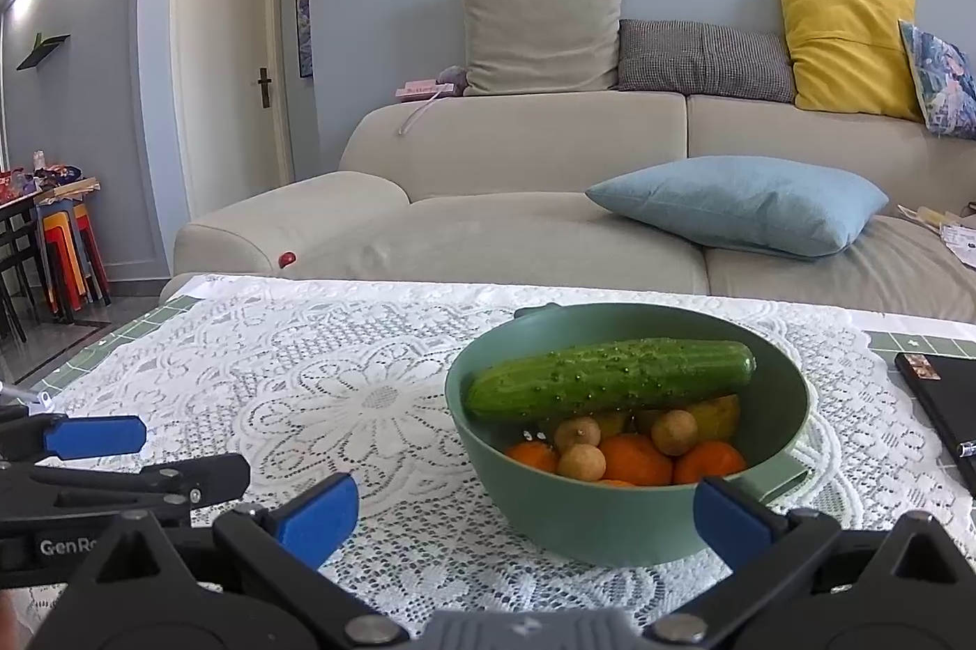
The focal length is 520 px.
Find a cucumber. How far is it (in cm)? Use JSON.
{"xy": [645, 370], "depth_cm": 26.8}
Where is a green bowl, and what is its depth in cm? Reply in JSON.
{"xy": [599, 524], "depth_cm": 20.9}
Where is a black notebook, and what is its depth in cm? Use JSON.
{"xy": [974, 405], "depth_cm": 32.4}
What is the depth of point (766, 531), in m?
0.089
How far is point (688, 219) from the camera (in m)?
0.772
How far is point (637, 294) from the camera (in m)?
0.605
